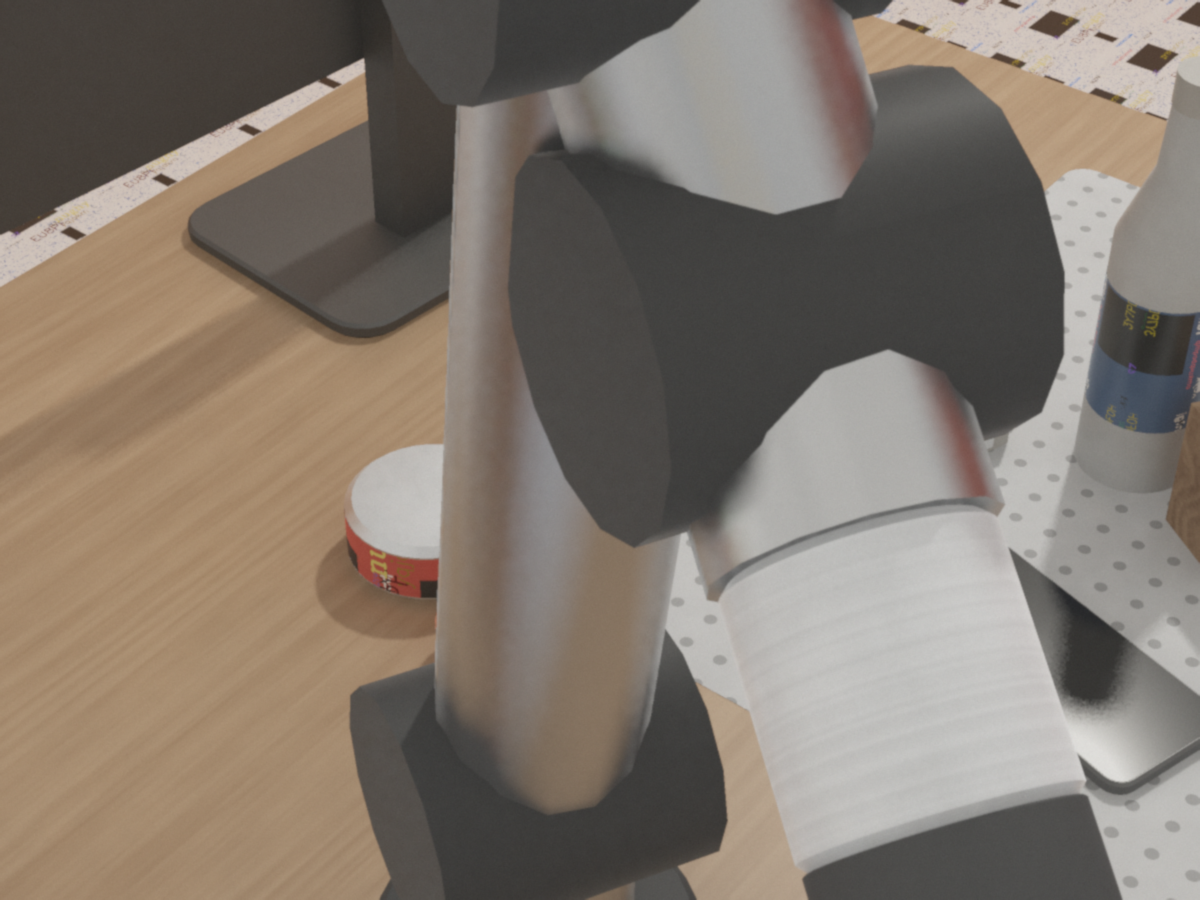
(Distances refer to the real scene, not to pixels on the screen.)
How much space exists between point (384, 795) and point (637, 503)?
0.312m

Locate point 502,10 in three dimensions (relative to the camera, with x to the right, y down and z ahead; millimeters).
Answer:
(-21, -96, 490)

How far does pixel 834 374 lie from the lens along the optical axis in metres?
0.536

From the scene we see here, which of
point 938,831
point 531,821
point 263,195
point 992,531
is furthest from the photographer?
point 263,195

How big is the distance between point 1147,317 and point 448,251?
41.8 centimetres

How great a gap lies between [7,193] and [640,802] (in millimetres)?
508

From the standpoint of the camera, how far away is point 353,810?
99.0 centimetres

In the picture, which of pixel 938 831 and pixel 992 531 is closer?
pixel 938 831

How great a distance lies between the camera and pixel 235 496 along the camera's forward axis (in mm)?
1152

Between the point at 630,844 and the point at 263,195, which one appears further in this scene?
the point at 263,195

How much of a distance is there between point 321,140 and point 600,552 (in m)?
0.790

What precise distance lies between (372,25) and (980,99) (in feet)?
2.380

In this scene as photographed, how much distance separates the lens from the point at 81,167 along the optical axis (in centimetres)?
114.3

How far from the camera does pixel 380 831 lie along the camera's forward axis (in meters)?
0.857

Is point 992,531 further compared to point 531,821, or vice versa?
point 531,821

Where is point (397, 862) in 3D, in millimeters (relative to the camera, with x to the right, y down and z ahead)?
(-76, 155, 842)

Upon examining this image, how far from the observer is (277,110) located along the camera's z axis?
10.298 feet

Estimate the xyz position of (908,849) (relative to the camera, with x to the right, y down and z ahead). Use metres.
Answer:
(0.070, 0.091, 0.510)

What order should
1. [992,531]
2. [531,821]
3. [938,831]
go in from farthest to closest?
[531,821], [992,531], [938,831]

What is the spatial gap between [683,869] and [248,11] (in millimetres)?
514

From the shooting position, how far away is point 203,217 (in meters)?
1.332

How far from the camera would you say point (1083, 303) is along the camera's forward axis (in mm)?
1287

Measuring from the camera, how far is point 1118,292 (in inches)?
43.21
